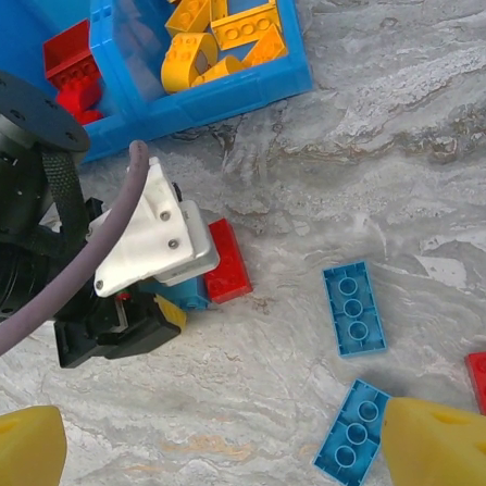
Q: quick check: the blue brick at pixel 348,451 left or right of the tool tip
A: Right
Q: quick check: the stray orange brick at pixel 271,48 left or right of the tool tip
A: Right
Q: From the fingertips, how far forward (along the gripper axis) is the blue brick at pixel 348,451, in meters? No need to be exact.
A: Approximately 0.12 meters
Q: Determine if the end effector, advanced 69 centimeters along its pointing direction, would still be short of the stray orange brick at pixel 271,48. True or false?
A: False
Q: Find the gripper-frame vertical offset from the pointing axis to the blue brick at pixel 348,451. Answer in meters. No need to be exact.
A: Down by 0.15 meters
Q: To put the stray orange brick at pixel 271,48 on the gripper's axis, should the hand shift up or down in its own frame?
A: Up
